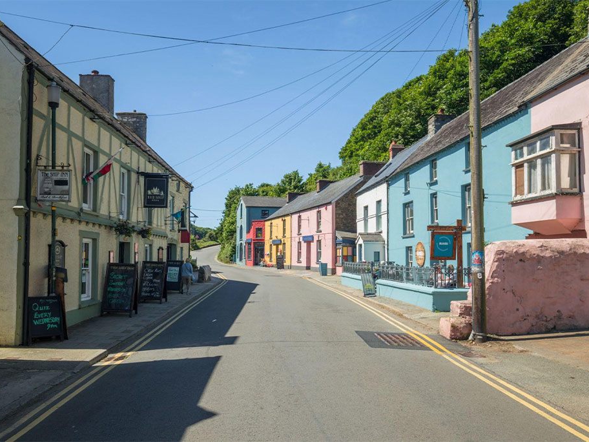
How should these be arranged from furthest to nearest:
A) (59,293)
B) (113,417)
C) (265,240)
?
1. (265,240)
2. (59,293)
3. (113,417)

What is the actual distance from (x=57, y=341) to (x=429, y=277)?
40.1 feet

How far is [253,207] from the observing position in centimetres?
7241

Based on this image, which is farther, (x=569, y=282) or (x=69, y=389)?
(x=569, y=282)

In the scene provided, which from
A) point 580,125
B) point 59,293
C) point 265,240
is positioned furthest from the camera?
point 265,240

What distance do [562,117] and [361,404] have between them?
1273cm

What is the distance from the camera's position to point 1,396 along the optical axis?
23.1 ft

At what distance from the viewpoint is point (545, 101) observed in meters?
16.5

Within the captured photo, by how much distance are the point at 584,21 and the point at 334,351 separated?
38689 mm

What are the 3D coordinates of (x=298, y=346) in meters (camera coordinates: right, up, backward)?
(0.09, -2.77, -10.83)

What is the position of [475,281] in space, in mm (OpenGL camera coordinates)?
(4361, -1460, -11891)

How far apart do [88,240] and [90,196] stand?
1.39 m

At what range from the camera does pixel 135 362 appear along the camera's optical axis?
372 inches

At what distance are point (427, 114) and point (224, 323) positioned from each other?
40.6m

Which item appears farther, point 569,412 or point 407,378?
point 407,378

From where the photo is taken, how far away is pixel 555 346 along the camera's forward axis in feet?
36.1

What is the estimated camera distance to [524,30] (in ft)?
133

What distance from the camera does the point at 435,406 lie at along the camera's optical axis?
21.7 ft

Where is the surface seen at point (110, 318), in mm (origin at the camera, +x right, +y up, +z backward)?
(-5796, -3086, -15331)

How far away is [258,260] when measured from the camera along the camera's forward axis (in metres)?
68.6

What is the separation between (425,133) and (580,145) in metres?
36.7

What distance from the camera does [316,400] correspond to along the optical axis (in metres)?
6.82

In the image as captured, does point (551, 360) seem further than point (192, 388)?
Yes
